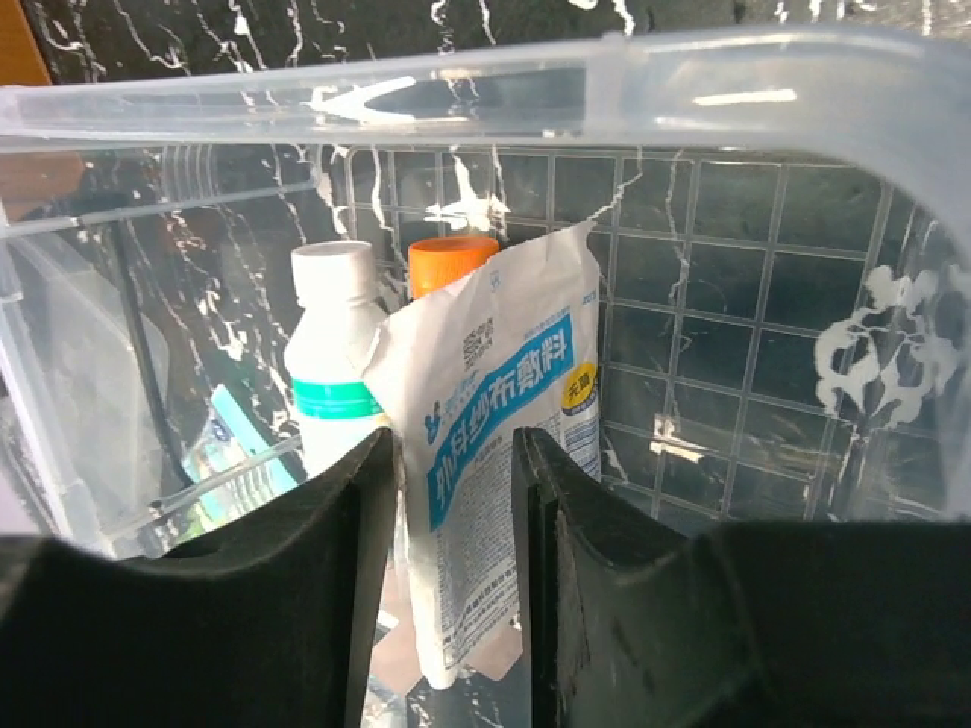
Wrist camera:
(1) Sweeping across the image from its left edge, which of the white gauze pack or the white bottle @ (336, 276) would the gripper draw level with first?
Solution: The white bottle
(2) If the picture were rotated 90 degrees to the right, would the white bottle @ (336, 276) sit above or below the white gauze pack?
Solution: Above
